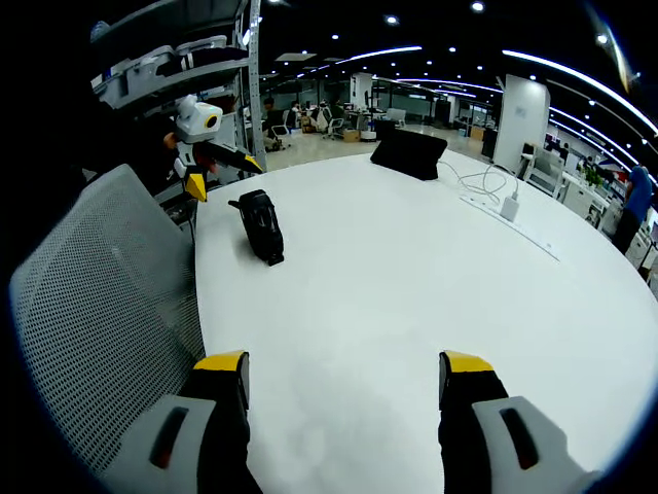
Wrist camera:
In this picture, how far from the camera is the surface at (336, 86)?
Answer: Roughly 4923 mm.
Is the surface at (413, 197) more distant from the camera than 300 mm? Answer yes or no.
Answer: Yes
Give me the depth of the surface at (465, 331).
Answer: The surface at (465, 331) sits about 209 mm away.
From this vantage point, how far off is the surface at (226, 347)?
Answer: The depth is 199 mm.
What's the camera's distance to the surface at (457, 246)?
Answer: The surface at (457, 246) sits about 333 mm away.
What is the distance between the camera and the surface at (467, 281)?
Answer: Depth: 270 mm.
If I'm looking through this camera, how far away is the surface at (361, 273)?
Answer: 288 mm from the camera.
